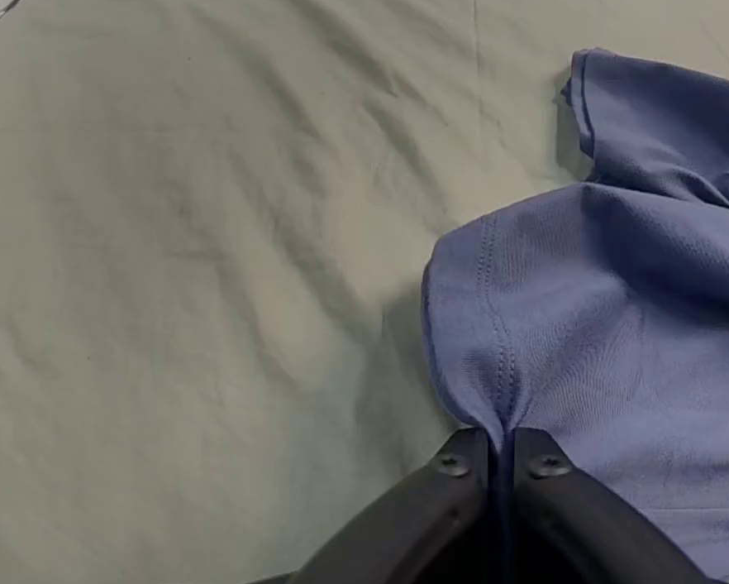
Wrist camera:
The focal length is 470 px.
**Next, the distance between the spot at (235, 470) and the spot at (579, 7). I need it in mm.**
390

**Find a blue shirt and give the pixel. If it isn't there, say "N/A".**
(721, 323)

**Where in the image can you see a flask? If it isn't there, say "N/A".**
N/A

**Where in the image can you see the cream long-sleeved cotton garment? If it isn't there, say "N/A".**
N/A

